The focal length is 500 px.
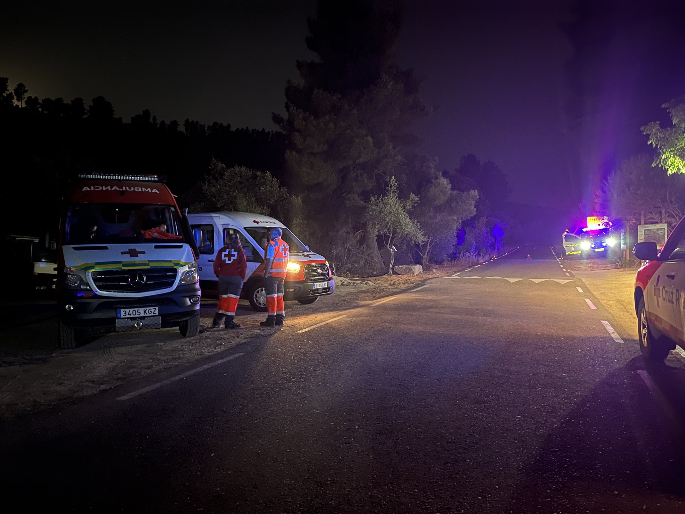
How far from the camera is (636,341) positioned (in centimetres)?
756

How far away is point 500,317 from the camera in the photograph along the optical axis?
1008cm

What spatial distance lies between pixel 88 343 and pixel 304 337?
3417mm

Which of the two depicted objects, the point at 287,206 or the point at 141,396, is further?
the point at 287,206

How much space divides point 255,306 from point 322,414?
7.06m

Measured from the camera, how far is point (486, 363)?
6234mm

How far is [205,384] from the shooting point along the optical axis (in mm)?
5375

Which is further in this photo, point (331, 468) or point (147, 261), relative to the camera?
point (147, 261)

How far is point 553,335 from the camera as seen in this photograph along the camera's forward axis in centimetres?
805

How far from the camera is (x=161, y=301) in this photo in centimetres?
743

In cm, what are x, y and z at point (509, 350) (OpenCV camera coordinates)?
(234, 131, 694)

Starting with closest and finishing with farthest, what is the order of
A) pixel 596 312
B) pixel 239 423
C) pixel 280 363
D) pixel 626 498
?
pixel 626 498, pixel 239 423, pixel 280 363, pixel 596 312

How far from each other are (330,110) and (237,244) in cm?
1796

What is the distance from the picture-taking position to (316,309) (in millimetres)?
12023

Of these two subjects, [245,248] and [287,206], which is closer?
[245,248]

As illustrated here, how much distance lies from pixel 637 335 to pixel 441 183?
71.7 ft

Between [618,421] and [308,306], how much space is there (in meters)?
9.16

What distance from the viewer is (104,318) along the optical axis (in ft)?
23.0

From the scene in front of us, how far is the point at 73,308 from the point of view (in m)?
6.95

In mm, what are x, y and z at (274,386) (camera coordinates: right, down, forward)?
(-730, 1376, 5305)

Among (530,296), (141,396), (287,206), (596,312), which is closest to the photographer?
(141,396)

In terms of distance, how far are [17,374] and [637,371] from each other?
7.33 m

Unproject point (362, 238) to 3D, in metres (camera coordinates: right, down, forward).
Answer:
(1.10, -1.04, 27.97)
